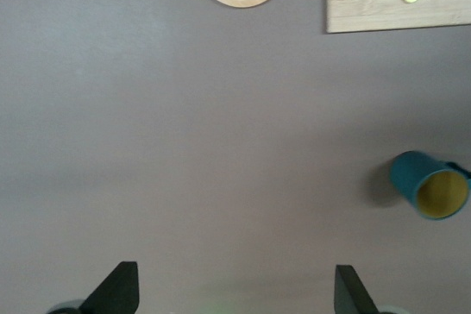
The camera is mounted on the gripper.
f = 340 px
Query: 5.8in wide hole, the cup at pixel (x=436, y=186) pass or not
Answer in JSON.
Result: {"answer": true}
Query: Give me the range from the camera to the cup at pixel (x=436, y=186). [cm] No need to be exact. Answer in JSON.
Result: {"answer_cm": 54}
